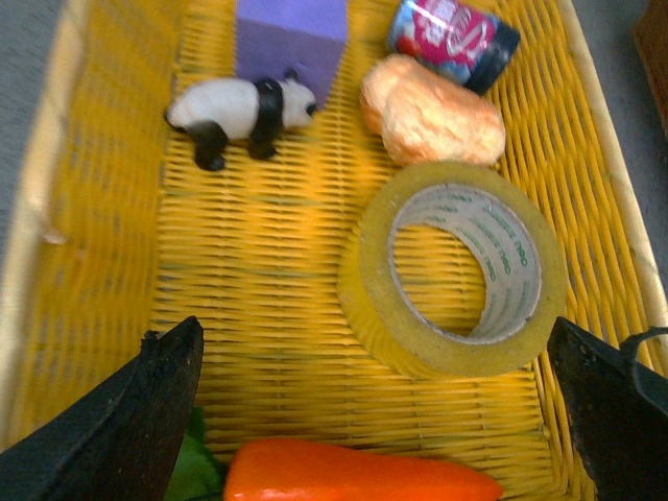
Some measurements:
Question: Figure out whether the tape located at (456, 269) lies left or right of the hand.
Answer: Right

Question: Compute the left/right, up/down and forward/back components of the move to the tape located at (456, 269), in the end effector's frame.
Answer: 2.6 inches to the right, 2.7 inches down, 5.5 inches forward

